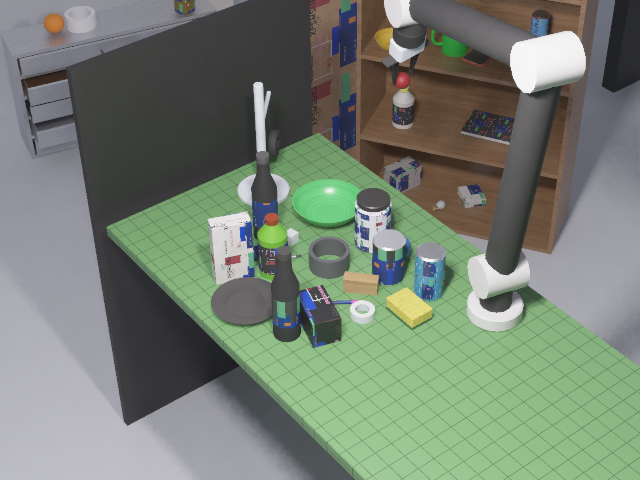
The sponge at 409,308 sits 2.67 m from the camera.
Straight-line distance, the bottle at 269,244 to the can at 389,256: 0.27 m.
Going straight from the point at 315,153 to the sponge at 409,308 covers 0.66 m.
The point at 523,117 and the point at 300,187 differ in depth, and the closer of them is the point at 523,117.
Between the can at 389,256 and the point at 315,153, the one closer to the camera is the can at 389,256.
